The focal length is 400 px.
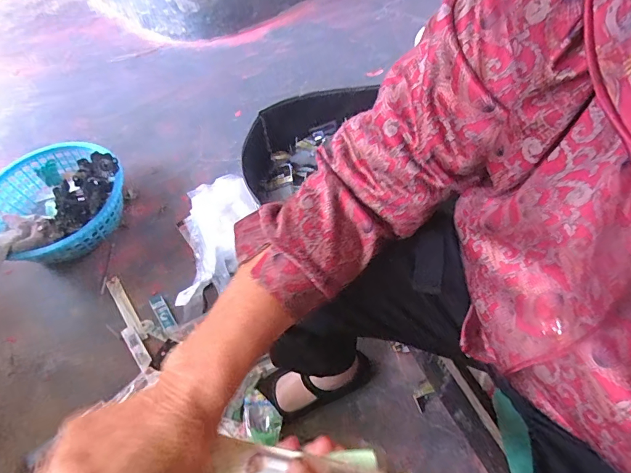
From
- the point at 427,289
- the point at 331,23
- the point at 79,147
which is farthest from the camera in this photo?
the point at 331,23

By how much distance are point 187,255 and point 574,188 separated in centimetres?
83.2

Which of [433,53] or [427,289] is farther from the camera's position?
[427,289]

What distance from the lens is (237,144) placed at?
3.695 feet

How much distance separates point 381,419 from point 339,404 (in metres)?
0.074

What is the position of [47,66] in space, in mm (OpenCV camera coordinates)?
(-973, -617, 1464)

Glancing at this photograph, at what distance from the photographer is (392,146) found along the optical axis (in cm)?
27.0

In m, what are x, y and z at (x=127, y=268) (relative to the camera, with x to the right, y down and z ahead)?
(-0.420, 0.071, 0.903)

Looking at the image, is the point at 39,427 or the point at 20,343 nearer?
the point at 39,427

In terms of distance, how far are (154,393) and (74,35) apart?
5.855ft

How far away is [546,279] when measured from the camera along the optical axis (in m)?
0.235

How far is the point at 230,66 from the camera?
1307mm

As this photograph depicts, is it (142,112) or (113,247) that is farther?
(142,112)

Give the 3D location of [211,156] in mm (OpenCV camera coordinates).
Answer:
(-286, -220, 1111)

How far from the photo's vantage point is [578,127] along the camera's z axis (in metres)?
0.186

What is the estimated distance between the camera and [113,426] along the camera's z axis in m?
0.221

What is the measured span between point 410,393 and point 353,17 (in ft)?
4.233

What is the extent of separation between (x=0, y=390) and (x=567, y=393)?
40.27 inches

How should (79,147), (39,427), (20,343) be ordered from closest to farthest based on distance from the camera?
(39,427)
(20,343)
(79,147)

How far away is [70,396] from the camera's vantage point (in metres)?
0.770

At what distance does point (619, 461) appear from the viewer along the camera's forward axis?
22.3 centimetres

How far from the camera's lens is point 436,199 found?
0.984 ft

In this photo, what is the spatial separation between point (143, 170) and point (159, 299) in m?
0.397
